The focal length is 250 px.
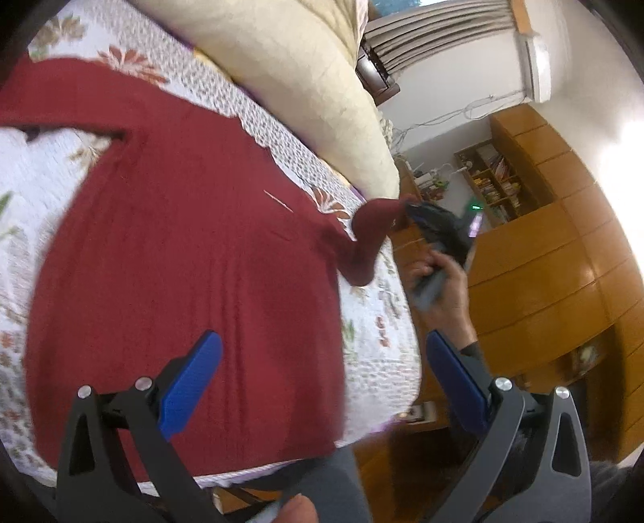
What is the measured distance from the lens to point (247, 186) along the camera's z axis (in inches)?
15.97

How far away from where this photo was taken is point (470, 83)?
1.607 meters

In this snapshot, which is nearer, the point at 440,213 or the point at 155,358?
the point at 155,358

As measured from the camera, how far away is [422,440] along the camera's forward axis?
1.753 metres

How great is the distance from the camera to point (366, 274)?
1.942 ft

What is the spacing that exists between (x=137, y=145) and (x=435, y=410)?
6.926 feet

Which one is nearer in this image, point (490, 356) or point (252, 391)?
point (252, 391)

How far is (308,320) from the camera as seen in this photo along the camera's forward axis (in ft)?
1.301

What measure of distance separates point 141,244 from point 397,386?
0.668m

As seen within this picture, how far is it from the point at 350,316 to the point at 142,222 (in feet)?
1.448

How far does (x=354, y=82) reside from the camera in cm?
66.8

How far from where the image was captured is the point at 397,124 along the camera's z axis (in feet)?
6.762

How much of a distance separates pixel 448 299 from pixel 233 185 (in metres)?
0.381

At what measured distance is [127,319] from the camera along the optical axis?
0.163 m

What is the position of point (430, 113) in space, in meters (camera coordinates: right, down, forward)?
(1.055, -1.515, 1.959)

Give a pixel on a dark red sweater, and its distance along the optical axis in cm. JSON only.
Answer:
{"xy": [193, 258], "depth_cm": 25.6}

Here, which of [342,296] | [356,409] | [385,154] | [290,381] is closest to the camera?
[290,381]

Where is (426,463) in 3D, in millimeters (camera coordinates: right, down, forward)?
(981, 1890, 1640)
